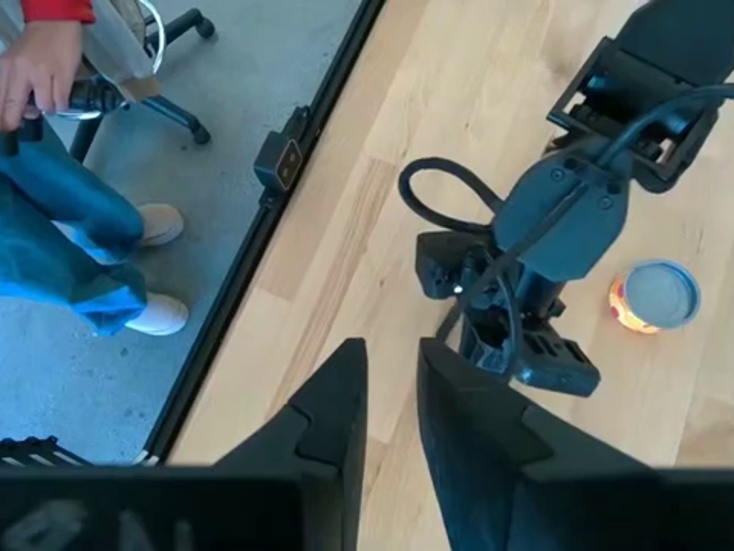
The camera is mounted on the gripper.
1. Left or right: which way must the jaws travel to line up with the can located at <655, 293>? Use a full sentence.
In this image, the can located at <655, 293> sits on the gripper's right.
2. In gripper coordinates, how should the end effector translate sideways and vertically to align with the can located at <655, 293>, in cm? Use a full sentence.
The sideways and vertical offset from the gripper's axis to the can located at <655, 293> is 27.7 cm right and 11.7 cm down.
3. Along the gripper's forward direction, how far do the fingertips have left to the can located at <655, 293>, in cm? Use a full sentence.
Depth-wise, along the approach, the can located at <655, 293> lies in front of the fingers by 31.3 cm.
